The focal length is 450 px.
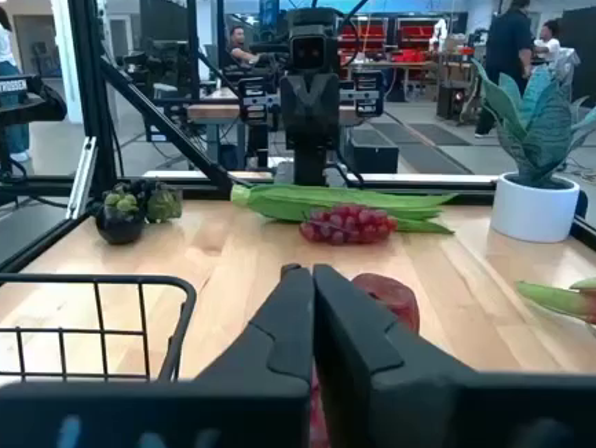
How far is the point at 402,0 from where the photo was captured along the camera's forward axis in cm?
506.3

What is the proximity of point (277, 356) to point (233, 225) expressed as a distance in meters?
0.61

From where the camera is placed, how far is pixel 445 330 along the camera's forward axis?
0.42m

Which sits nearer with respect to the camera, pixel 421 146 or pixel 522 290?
pixel 522 290

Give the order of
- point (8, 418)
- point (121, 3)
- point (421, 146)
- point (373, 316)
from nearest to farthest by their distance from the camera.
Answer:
point (8, 418) < point (373, 316) < point (121, 3) < point (421, 146)

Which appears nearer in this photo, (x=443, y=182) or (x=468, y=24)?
(x=443, y=182)

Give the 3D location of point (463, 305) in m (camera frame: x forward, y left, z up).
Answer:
(0.468, -0.168, -0.083)

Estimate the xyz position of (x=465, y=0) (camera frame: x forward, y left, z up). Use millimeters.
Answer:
(5002, -1858, 2483)

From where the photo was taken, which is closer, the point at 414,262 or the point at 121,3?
the point at 414,262

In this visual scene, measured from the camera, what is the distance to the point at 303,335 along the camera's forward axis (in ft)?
0.23

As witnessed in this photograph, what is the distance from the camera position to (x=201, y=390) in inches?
1.36

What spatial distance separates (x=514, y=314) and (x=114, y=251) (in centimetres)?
47.6

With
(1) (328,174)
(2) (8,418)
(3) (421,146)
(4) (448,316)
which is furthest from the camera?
(3) (421,146)

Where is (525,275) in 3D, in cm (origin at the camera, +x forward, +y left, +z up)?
(53.5, -26.2, -5.9)

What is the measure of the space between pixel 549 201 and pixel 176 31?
2126 millimetres

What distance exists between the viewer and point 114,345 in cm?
38.5

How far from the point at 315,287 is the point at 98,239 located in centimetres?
59.2

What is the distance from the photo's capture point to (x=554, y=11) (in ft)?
15.47

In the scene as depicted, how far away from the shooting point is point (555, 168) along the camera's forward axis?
2.081ft

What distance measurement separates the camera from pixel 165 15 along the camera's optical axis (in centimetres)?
218.1

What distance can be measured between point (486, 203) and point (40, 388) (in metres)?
0.83

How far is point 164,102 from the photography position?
2146mm
